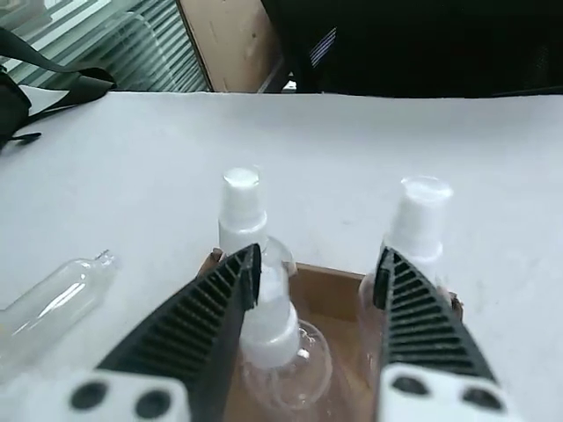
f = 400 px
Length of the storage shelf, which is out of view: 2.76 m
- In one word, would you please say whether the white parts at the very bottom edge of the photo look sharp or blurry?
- Blurry
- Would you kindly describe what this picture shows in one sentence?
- Two black ridged gripper fingers are positioned over a brown container holding clear bottles with white tops, while another clear bottle lies on the white surface to the left.
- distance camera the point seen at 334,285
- The camera is 25.0cm from the point seen at 334,285.
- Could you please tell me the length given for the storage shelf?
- 2.76 m
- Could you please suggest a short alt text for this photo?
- A robot gripper reaches over clear bottles with white caps in a brown container on a white table.
